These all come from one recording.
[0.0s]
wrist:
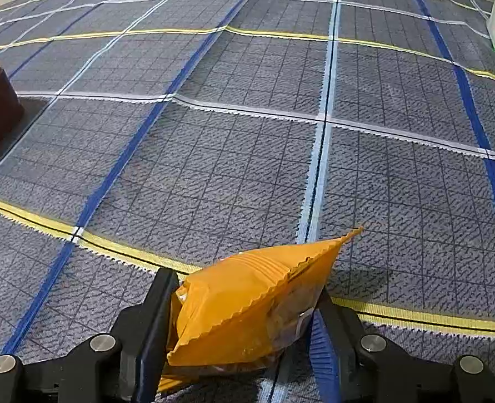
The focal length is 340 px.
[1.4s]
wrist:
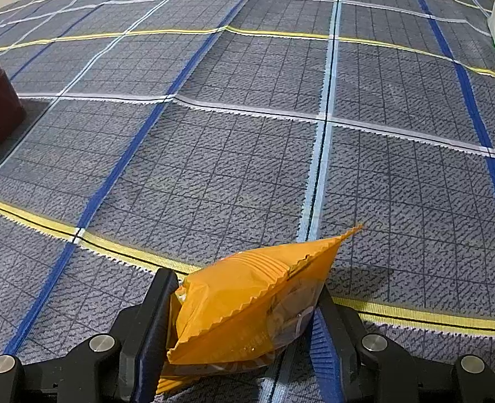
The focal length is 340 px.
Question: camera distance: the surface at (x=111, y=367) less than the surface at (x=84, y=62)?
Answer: yes

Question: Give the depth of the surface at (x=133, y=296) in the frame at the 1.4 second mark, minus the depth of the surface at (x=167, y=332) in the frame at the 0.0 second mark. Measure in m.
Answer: 0.040

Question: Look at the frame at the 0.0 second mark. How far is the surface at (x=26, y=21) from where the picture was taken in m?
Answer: 0.414

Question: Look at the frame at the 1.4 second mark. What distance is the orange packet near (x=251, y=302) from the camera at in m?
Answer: 0.085

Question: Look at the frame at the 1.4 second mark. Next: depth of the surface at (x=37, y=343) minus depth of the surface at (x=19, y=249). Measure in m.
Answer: -0.031

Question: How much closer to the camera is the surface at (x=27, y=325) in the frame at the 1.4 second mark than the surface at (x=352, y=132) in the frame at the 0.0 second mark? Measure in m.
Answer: 0.061

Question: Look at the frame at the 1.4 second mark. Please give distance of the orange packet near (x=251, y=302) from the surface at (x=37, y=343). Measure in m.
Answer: 0.103

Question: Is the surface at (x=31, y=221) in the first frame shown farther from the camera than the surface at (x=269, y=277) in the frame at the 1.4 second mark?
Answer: yes

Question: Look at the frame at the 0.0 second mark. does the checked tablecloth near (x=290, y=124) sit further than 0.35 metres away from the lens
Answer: no

